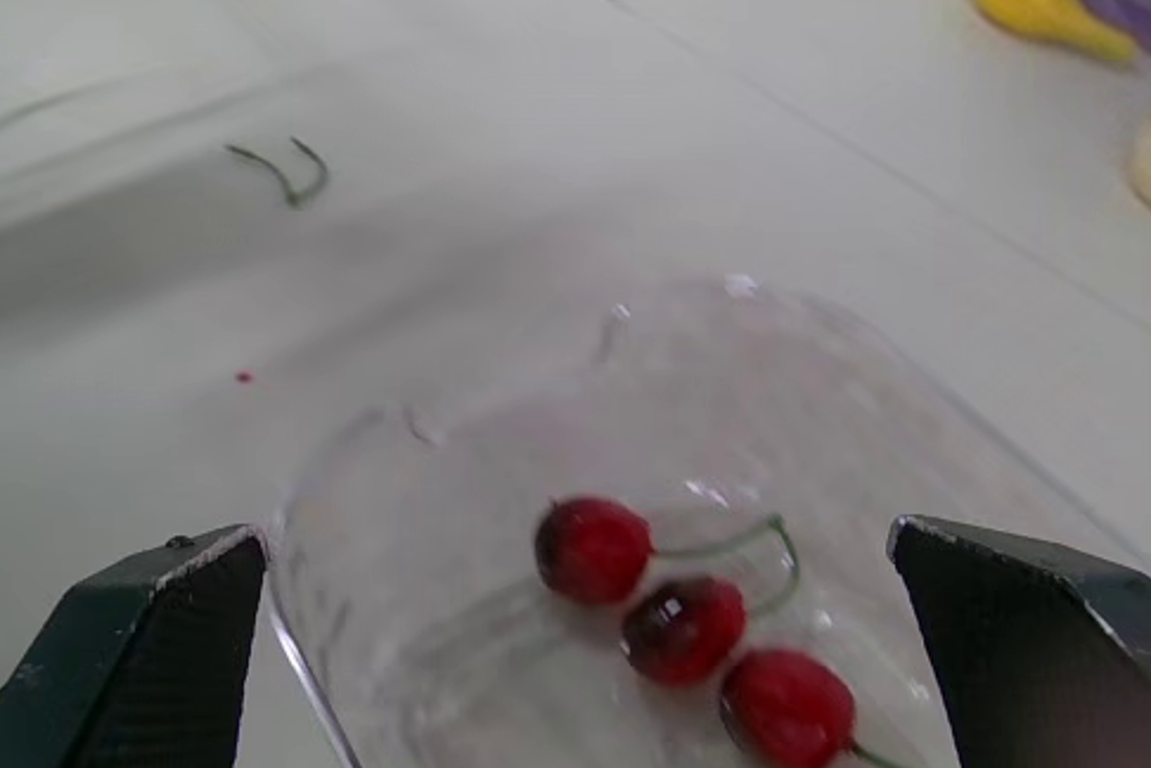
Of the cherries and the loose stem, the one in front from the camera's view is the cherries.
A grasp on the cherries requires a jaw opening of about 0.031 m.
